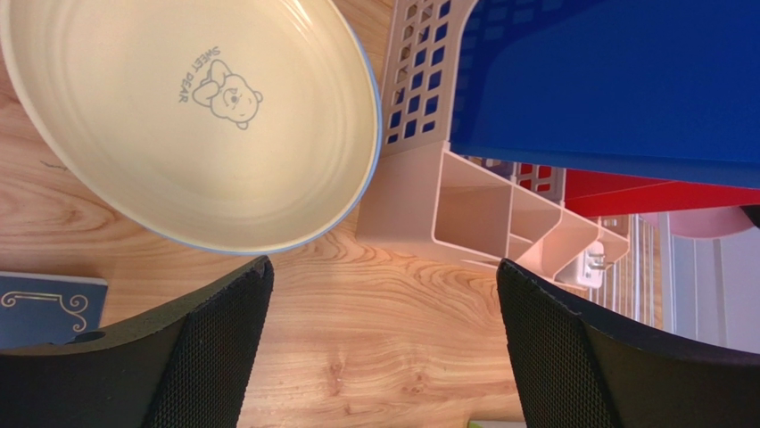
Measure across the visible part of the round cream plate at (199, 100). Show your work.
Real span ≈ 18.5 cm
Edges: (37, 127), (379, 127)
Span in the image = 379 - 37 = 342 px
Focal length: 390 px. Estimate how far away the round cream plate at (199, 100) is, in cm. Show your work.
Depth = focal length × real span / span in the image = 390 × 18.5 / 342 = 21.1 cm
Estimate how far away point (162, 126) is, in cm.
21.3
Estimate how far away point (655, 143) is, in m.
0.194
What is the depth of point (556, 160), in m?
0.225
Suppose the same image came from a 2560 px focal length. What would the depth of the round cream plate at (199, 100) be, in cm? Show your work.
Depth = focal length × real span / span in the image = 2560 × 18.5 / 342 = 138.5 cm
